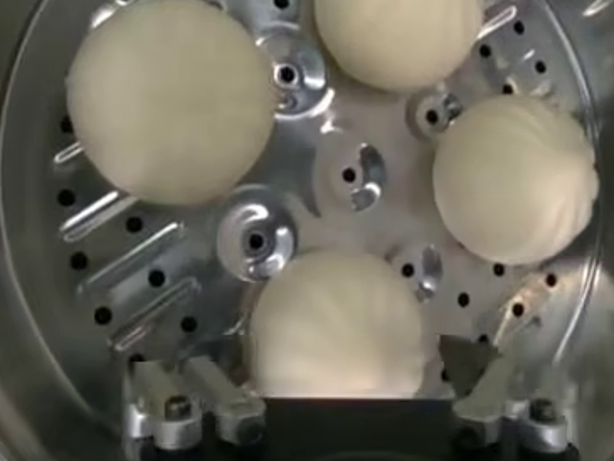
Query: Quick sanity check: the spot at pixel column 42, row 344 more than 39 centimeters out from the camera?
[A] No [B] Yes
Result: A
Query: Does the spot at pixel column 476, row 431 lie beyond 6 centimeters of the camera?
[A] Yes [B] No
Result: A
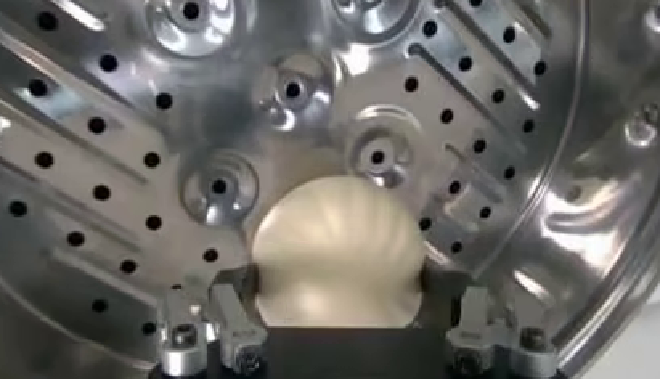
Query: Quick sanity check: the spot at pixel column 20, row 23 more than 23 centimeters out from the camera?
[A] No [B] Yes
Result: A
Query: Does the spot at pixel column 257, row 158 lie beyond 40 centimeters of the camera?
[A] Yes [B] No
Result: B
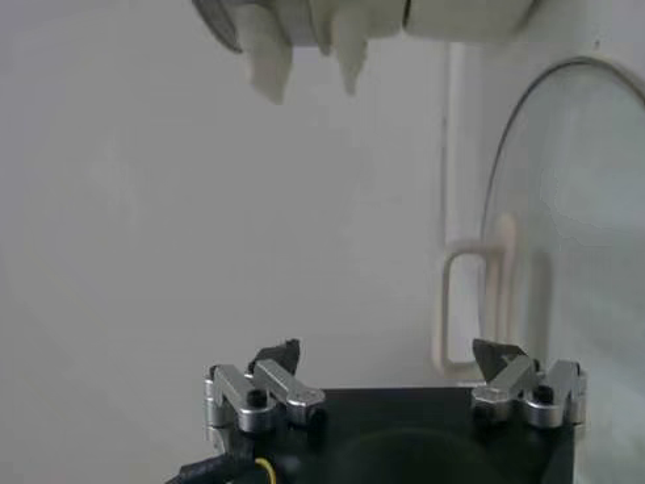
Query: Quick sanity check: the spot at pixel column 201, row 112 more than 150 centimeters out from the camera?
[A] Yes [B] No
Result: B
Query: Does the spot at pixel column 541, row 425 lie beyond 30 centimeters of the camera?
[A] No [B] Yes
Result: A
